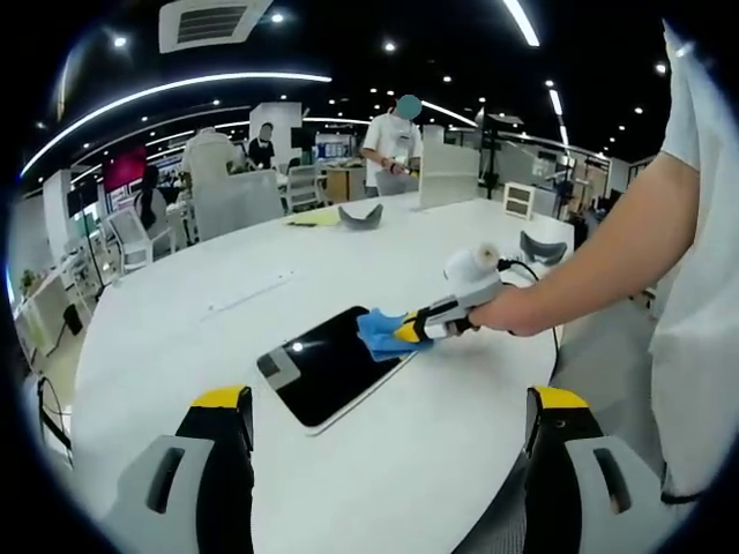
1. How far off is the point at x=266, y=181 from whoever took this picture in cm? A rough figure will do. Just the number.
106
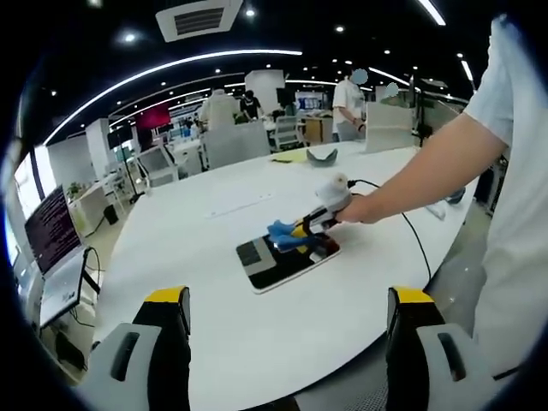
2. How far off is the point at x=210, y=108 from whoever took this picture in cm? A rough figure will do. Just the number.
181
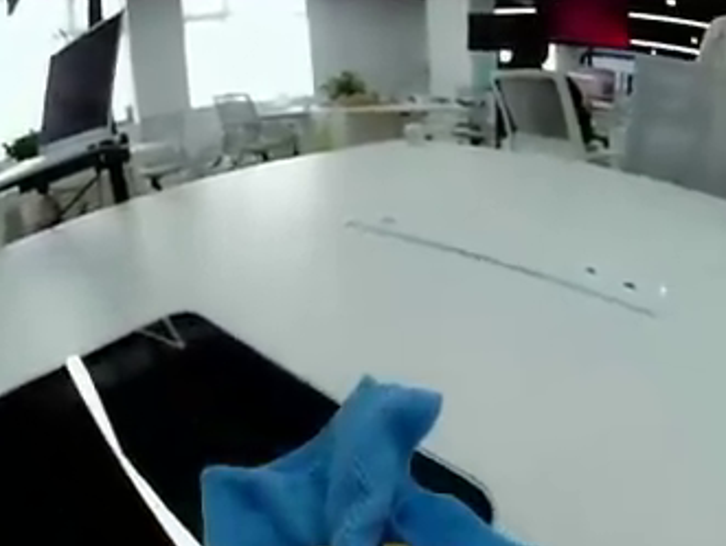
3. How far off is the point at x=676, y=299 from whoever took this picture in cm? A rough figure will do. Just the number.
28
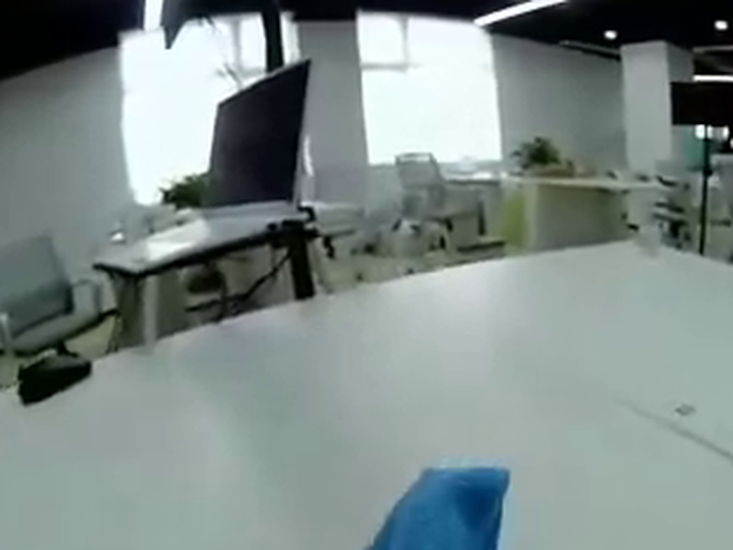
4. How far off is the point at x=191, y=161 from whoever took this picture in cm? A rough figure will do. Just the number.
423
